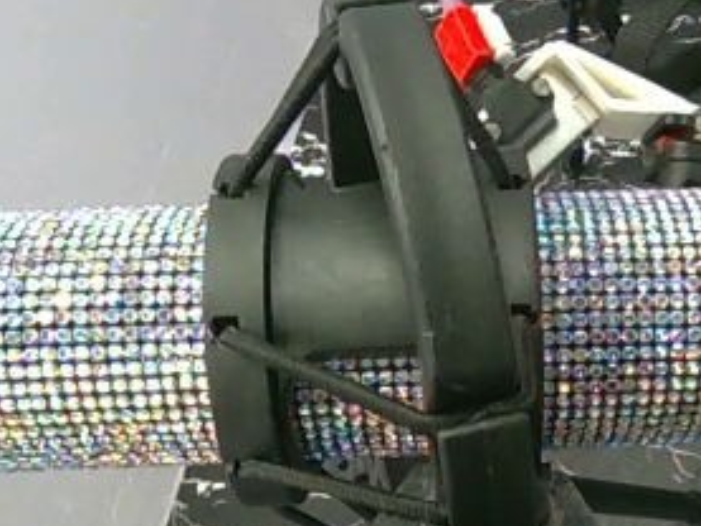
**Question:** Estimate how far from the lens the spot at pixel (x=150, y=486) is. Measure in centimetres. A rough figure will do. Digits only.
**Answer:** 72

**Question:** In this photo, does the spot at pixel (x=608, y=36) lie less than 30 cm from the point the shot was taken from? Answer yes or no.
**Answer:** No

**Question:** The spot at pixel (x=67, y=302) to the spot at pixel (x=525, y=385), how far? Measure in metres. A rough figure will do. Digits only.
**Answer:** 0.06

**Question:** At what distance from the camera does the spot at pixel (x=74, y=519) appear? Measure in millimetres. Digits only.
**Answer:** 674

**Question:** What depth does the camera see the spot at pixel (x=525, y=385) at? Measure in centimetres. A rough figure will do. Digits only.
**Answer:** 11

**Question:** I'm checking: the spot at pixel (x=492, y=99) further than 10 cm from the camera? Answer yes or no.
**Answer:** Yes

